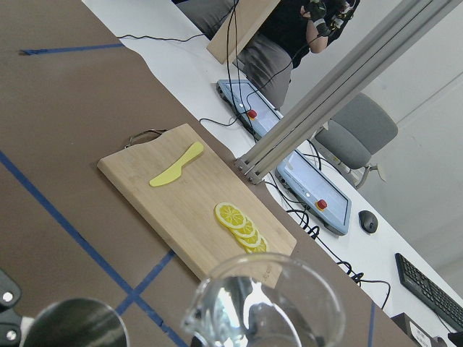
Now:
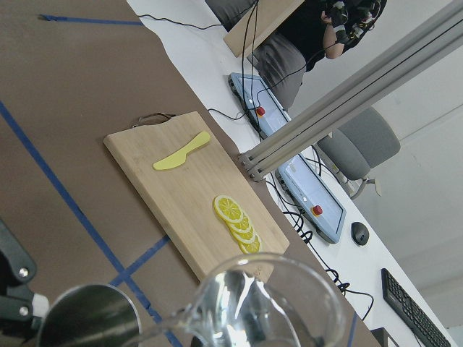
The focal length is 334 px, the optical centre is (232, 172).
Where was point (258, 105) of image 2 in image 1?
[249, 108]
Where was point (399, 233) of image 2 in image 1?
[409, 215]
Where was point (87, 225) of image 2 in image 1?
[90, 250]
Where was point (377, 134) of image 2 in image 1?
[373, 120]
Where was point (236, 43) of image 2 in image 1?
[220, 50]
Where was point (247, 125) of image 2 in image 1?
[240, 129]
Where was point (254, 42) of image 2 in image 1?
[237, 46]
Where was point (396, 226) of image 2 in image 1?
[406, 209]
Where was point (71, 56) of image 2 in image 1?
[56, 86]
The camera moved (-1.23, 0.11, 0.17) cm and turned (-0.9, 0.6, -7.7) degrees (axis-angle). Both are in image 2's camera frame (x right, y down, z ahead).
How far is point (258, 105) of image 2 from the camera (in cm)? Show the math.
Match in image 1: (249, 108)
Lens distortion: small
Corrected for the turn = (249, 108) rotated by (0.9, -0.6, 7.7) degrees = (254, 105)
Parallax in x = 254 - 258 = -4 px, too small to triangulate
Depth by eye ≈ 113.5 cm
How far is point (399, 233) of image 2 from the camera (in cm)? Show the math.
Match in image 1: (409, 215)
Lens distortion: small
Corrected for the turn = (409, 215) rotated by (0.9, -0.6, 7.7) degrees = (397, 232)
Parallax in x = 397 - 399 = -2 px, too small to triangulate
Depth by eye ≈ 259.7 cm
